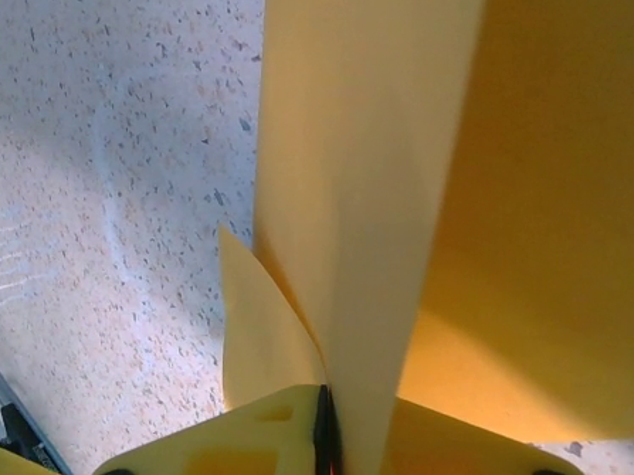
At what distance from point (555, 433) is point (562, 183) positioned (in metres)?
0.044

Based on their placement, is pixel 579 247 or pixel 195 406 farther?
pixel 195 406

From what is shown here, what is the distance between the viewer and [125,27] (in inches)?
6.63

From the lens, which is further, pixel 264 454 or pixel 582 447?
pixel 582 447

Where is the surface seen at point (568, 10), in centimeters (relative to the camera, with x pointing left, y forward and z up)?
(-3.2, 6.7, 2.8)

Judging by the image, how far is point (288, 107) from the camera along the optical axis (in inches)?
4.66

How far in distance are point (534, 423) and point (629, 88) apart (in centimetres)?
5.7

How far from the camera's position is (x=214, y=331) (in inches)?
7.14

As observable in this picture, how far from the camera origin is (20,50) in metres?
0.243

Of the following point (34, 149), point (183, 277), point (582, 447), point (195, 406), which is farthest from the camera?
point (34, 149)

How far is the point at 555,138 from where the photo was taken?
0.074m

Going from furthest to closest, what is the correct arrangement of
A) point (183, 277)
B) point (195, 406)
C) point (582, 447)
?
point (195, 406), point (183, 277), point (582, 447)

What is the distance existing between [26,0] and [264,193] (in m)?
0.160

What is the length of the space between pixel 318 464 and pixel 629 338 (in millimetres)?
49

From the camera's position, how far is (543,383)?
0.090 metres

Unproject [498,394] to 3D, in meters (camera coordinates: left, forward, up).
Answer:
(-0.031, 0.096, -0.027)

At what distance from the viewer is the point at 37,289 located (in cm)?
33.3

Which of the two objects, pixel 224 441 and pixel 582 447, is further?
pixel 582 447

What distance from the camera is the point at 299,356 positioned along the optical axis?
12.4 cm

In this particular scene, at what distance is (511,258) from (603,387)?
0.081 ft

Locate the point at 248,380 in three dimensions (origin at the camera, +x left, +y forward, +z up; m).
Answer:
(0.019, 0.159, -0.040)

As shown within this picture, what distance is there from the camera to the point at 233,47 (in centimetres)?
13.2

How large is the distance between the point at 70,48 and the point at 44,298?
0.580ft
